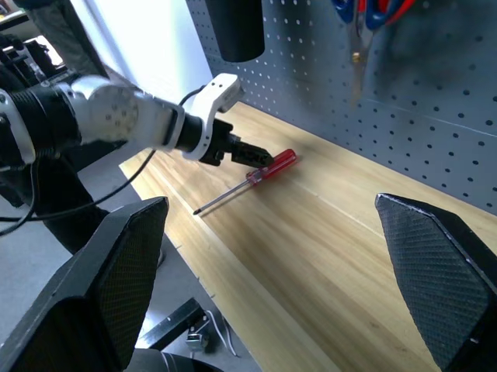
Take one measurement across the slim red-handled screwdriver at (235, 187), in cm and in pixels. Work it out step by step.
Real size ~ 17.9 cm
Endpoints: (194, 213), (294, 153)
Apparent size = sqrt((294 - 194)**2 + (213 - 153)**2) = 117 px
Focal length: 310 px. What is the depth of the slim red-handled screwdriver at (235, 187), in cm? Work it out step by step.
Distance from the camera = focal length * real size / apparent size = 310 * 17.9 / 117 = 47.4 cm
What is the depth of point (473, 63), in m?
0.266
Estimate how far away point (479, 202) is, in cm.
33.5
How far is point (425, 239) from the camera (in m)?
0.075
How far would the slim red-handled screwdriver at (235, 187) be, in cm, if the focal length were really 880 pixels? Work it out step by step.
Distance from the camera = focal length * real size / apparent size = 880 * 17.9 / 117 = 134.6 cm
